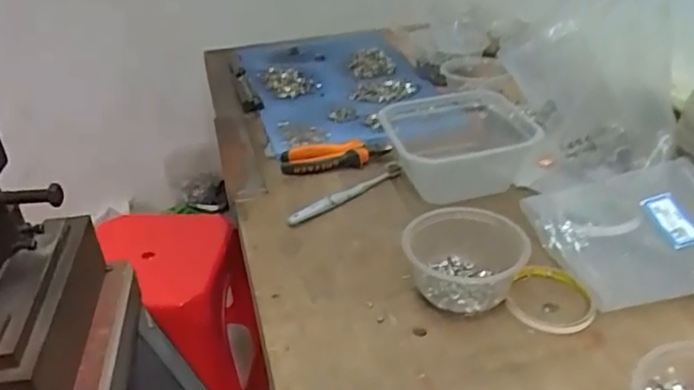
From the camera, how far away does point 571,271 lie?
1.884ft

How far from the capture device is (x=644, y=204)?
2.034 feet

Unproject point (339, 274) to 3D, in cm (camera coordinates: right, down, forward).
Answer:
(-0.8, 8.1, 59.8)

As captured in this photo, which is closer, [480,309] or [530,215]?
[480,309]

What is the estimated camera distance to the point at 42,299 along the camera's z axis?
50.8cm

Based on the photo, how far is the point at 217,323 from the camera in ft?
3.296

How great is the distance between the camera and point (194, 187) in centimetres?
160.6

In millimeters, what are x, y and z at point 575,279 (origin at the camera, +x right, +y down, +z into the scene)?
(220, 82, 564)

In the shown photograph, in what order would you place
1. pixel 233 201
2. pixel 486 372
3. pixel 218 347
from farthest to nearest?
pixel 218 347 → pixel 233 201 → pixel 486 372

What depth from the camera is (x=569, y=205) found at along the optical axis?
63.4 centimetres

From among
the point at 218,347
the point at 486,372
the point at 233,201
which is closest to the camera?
the point at 486,372

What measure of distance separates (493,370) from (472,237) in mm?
139

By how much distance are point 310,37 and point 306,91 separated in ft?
0.922

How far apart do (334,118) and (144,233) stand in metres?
0.449

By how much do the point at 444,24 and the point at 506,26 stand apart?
18.6 centimetres

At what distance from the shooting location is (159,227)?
1.111m

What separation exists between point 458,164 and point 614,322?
24.0 cm

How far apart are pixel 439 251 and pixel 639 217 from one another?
217 mm

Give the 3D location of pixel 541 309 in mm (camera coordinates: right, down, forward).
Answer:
(181, 106, 546)

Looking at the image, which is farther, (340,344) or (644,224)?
(644,224)

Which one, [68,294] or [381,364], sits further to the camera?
[68,294]

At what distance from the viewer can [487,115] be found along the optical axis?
81.8 cm

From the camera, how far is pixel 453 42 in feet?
3.467
